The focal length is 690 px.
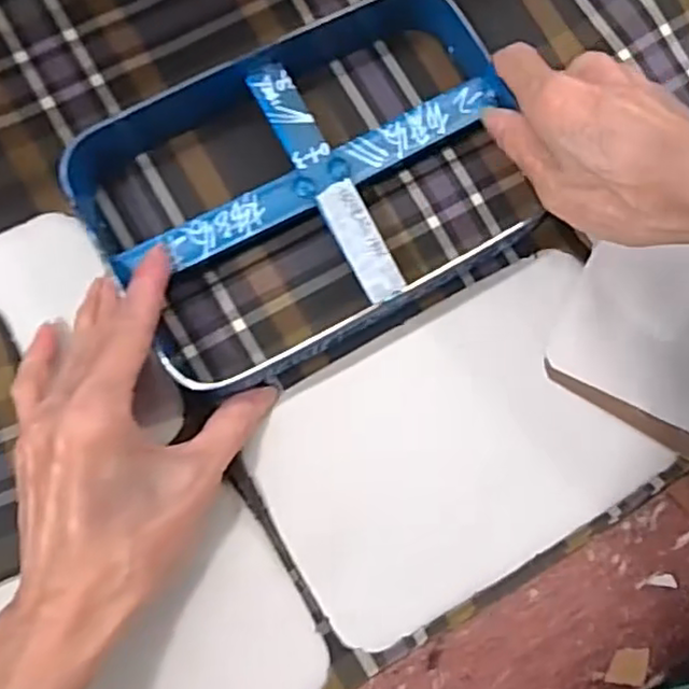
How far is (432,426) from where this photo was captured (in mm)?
347

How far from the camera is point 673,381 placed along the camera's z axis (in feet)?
1.097

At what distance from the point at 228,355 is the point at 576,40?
250mm

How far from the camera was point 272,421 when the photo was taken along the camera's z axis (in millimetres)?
347

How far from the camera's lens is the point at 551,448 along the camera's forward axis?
1.102 ft

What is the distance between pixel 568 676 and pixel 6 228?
1.150 ft

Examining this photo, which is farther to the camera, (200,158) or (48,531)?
(200,158)

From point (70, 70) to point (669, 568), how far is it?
15.59 inches

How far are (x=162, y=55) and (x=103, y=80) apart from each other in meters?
0.032

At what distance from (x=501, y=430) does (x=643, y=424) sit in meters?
0.072

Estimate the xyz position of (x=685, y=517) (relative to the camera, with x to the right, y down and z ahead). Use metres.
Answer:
(0.173, 0.088, 0.326)

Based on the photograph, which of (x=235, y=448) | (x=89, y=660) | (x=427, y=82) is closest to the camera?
(x=89, y=660)

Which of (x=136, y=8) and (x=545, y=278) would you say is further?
(x=136, y=8)

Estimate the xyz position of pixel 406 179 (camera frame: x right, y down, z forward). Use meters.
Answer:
(0.034, -0.086, 0.360)

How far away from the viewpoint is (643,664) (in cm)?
31.7

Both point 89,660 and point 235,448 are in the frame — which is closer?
point 89,660

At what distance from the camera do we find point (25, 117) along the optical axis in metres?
0.379

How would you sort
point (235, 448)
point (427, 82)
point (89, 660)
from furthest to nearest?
point (427, 82), point (235, 448), point (89, 660)

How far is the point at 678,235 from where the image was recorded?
0.866 feet

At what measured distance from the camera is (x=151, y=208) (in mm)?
365

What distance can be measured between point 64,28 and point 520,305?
0.905 ft

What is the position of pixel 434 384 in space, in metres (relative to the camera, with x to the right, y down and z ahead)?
(0.047, 0.021, 0.349)

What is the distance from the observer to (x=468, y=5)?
1.216 feet
